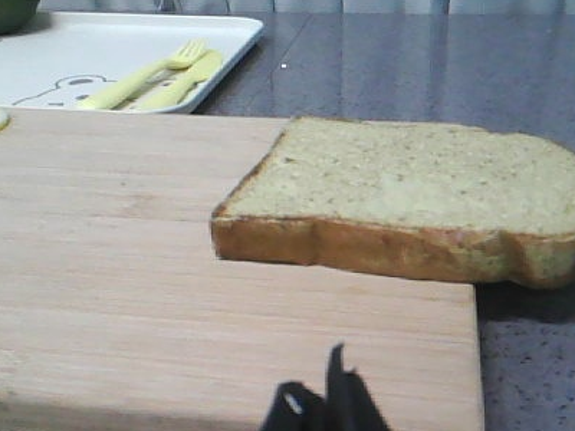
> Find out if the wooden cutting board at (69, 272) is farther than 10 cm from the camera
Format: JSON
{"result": true}
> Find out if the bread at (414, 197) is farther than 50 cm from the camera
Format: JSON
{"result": false}
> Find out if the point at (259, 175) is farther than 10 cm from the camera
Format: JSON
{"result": true}
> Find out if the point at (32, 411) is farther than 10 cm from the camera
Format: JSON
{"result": true}
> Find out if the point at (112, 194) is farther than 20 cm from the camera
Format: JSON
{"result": true}
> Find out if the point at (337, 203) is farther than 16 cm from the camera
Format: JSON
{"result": true}
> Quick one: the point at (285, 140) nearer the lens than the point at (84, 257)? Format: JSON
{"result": false}
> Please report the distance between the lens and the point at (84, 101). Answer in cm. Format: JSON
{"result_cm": 46.4}
